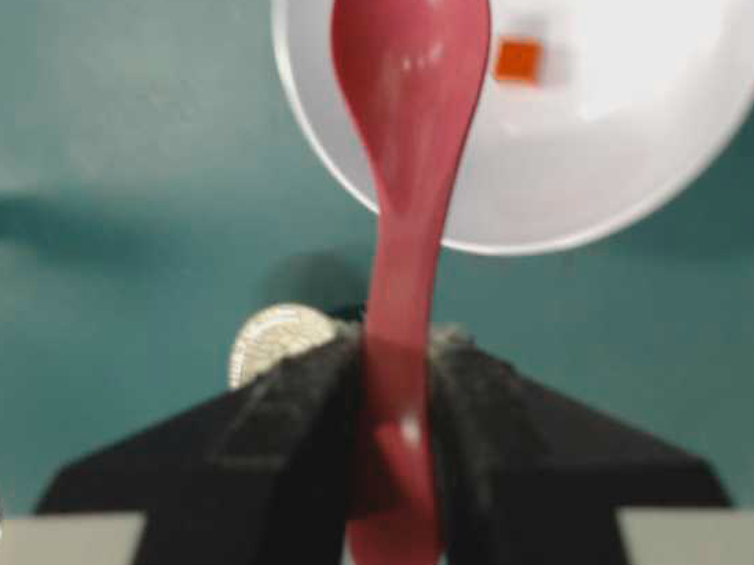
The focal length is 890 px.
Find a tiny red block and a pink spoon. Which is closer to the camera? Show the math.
Tiny red block: pixel (518, 62), depth ≈ 30.4 cm
Pink spoon: pixel (412, 176), depth ≈ 16.2 cm
Comparison: 16.2 < 30.4
Closer: pink spoon
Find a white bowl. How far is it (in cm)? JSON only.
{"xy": [632, 123], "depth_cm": 28.7}
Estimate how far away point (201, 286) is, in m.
0.398
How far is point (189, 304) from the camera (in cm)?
40.3
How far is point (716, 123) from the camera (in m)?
0.248
